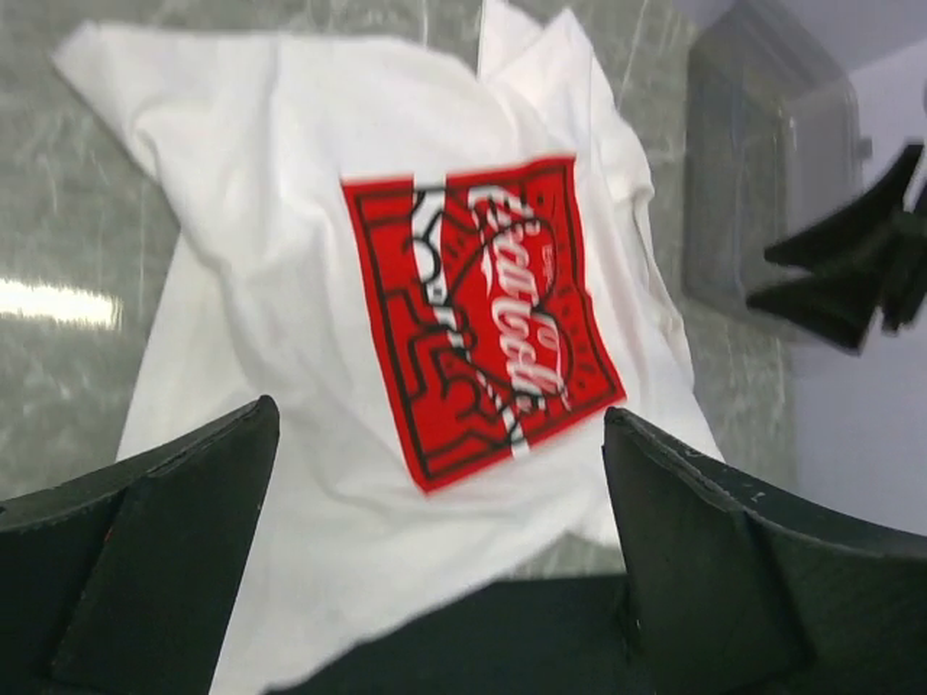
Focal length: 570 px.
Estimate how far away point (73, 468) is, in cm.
33.0
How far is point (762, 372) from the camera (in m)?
0.758
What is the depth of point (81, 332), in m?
0.340
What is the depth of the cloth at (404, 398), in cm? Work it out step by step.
Physical size ≈ 46.2 cm
Edges: (317, 38), (453, 598)
Apparent size = √((453 − 317)² + (598 − 38)²) = 576 px
Distance = focal length × physical size ÷ apparent size = 570 × 46.2 ÷ 576 = 45.7 cm
